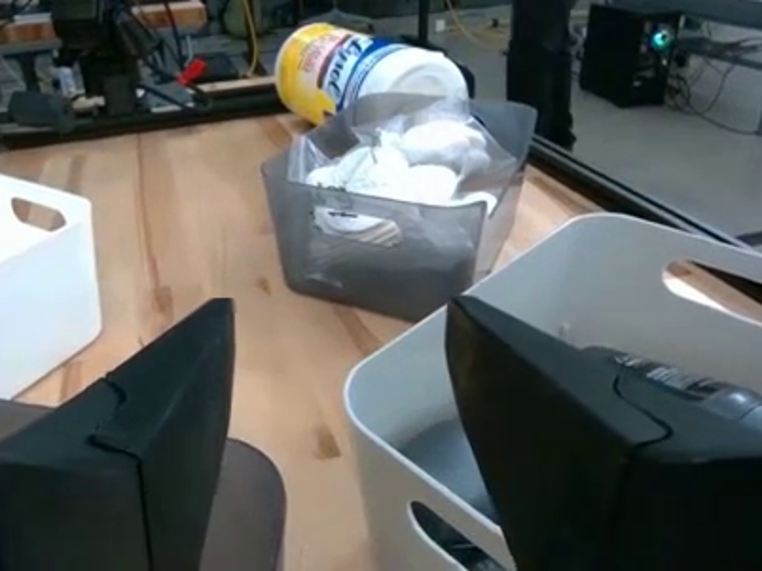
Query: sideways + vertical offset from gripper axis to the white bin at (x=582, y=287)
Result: right 13.7 cm, down 8.5 cm
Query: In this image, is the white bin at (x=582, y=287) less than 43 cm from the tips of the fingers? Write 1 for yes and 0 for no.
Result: 1
